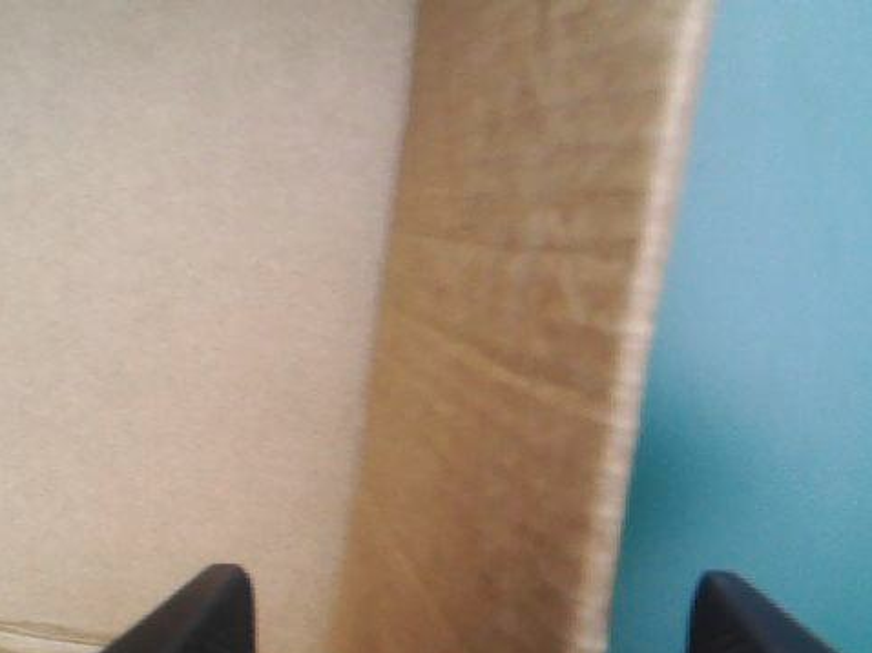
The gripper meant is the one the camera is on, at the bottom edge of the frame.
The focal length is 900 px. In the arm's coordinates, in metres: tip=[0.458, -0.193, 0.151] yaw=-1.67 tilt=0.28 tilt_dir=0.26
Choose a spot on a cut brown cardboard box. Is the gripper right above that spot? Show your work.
Cut brown cardboard box: pixel (210, 318)
Where the gripper would land: (499, 509)
Error right in the image ≈ -0.064 m
Error up in the image ≈ 0.040 m
Image right, in the arm's axes = (cos(yaw), sin(yaw)) = (cos(-1.67), sin(-1.67)) = (-0.099, -0.995)
Image up, in the arm's axes = (-sin(yaw), cos(yaw)) = (0.995, -0.099)
Move = error right * image right + error up * image up = -0.064 * (-0.099, -0.995) + 0.040 * (0.995, -0.099) = (0.046, 0.060) m
Goal = tip + move = (0.458, -0.193) + (0.046, 0.060) = (0.504, -0.133) m
Length of the move = sqrt(0.046^2 + 0.060^2) = 0.076 m
Lined up (within 0.02 m)? 0.076 >= 0.02, so no
